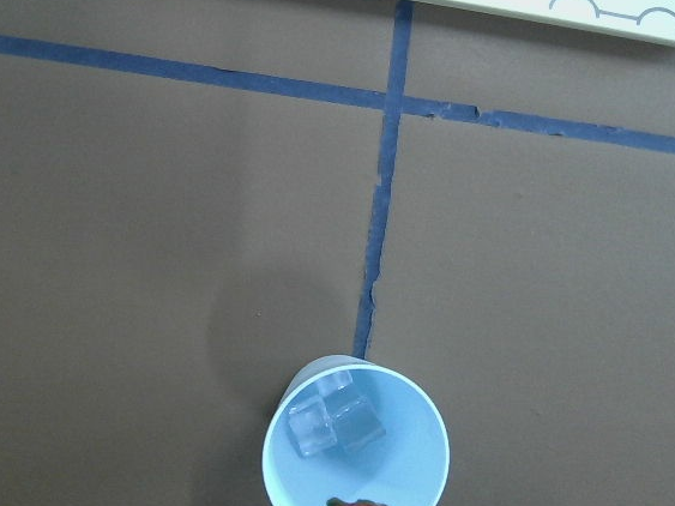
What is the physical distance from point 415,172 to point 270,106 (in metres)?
0.089

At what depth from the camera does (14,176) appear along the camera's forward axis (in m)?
0.290

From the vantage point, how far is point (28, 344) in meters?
0.290

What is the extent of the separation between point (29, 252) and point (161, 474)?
0.453 feet

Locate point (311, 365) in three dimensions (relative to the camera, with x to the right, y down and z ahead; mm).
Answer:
(-14, 60, 297)

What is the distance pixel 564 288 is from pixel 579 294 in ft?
0.033

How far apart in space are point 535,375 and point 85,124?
286mm

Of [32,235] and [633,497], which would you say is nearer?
[32,235]

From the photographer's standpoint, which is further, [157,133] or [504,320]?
[504,320]

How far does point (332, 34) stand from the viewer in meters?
0.310

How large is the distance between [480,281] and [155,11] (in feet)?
0.765

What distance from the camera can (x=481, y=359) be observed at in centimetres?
32.0

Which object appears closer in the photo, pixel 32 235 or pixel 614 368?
pixel 32 235

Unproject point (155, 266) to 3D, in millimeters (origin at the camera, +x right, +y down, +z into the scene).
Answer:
(-99, 7, 299)

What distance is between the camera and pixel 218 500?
301 mm

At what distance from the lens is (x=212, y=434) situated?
301 mm

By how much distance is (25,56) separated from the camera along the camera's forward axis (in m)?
0.291

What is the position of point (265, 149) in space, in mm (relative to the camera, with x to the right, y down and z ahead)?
(-40, -57, 306)

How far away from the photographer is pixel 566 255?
0.326 m

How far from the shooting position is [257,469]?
30.5cm

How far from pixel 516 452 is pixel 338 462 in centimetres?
10.5
